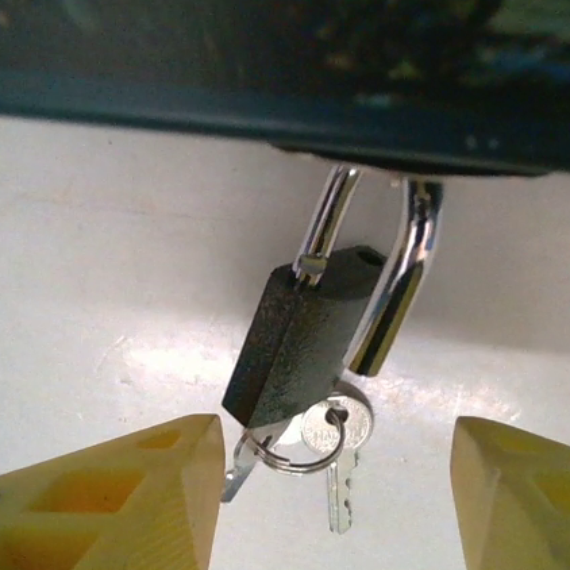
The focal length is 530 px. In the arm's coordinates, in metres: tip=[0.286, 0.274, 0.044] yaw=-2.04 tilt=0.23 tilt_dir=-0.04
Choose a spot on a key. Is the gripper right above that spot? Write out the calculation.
Key: at (316, 428)
Where the gripper would land: (349, 373)
Gap right in the image ≈ -0.008 m
Gap up in the image ≈ -0.015 m
Image right, in the arm's axes = (cos(yaw), sin(yaw)) = (cos(-2.04), sin(-2.04)) = (-0.452, -0.892)
Image up, in the arm's axes = (-sin(yaw), cos(yaw)) = (0.892, -0.452)
Move = gap right × image right + gap up × image up = -0.008 × (-0.452, -0.892) + (-0.015) × (0.892, -0.452) = (-0.010, 0.014) m
New position = tip + move = (0.286, 0.274) + (-0.010, 0.014) = (0.276, 0.288) m
Distance to move = √((-0.010)² + 0.014²) = 0.017 m
Lined up (within 0.02 m)? 0.017 < 0.02, so yes
